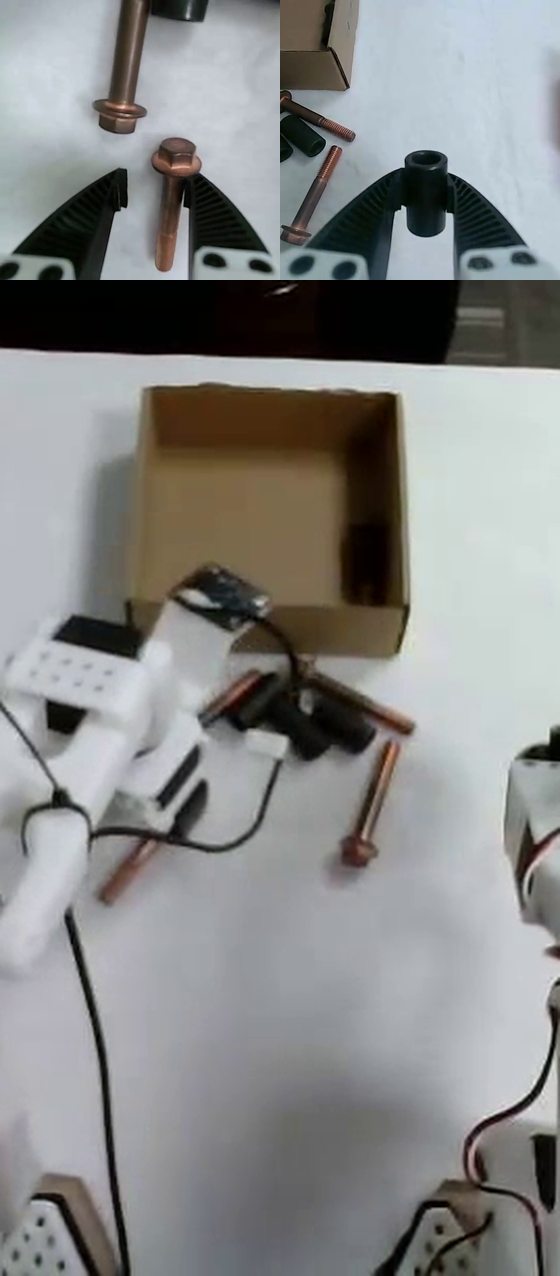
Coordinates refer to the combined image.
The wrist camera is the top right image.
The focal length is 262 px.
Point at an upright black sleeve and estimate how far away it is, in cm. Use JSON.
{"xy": [425, 201], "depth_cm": 12.5}
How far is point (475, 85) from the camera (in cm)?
24.2
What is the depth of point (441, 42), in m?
0.257
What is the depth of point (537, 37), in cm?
26.6
